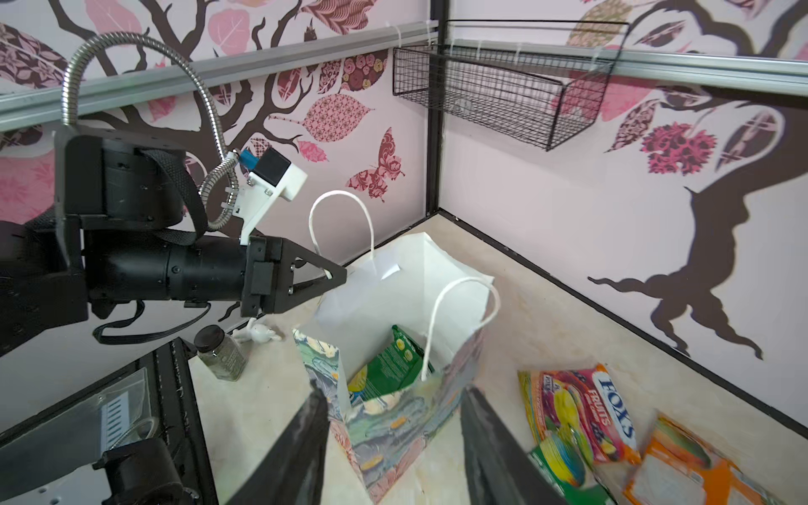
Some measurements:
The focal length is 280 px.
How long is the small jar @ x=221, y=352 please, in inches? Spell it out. four inches
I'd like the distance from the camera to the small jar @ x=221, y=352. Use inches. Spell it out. nineteen inches
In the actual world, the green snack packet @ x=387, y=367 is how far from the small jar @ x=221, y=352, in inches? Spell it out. eleven inches
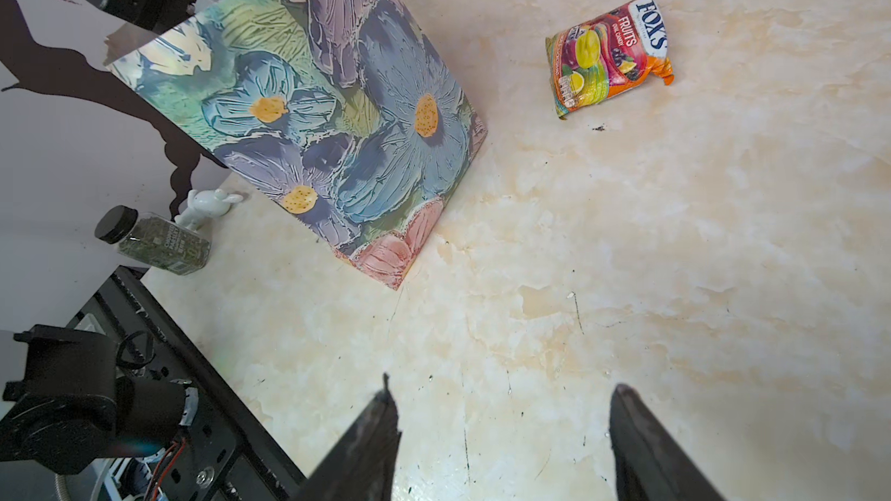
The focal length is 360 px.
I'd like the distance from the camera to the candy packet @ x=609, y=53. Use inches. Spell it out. sixteen inches
